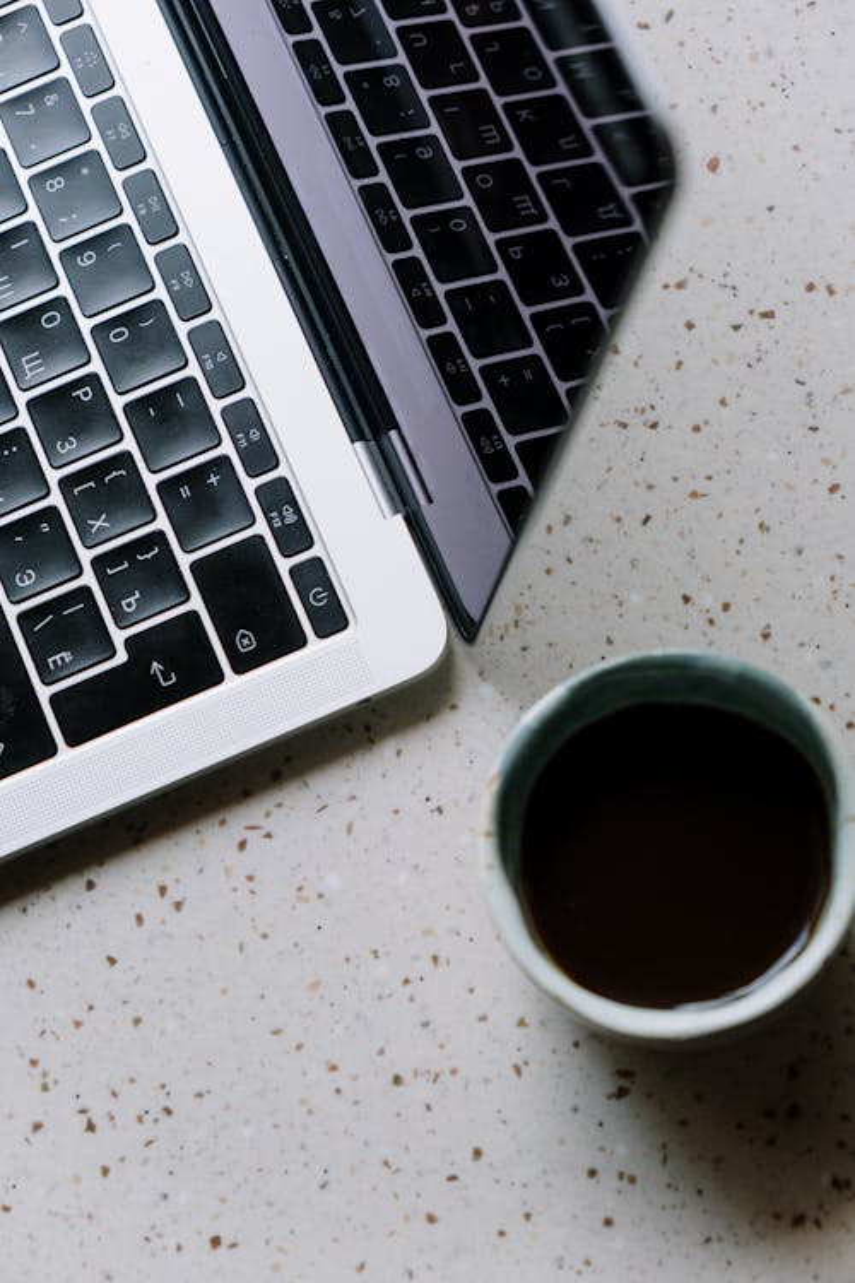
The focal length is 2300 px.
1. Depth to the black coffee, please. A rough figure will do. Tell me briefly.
Looks like 0.47 metres.
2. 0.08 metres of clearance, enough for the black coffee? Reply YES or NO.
YES
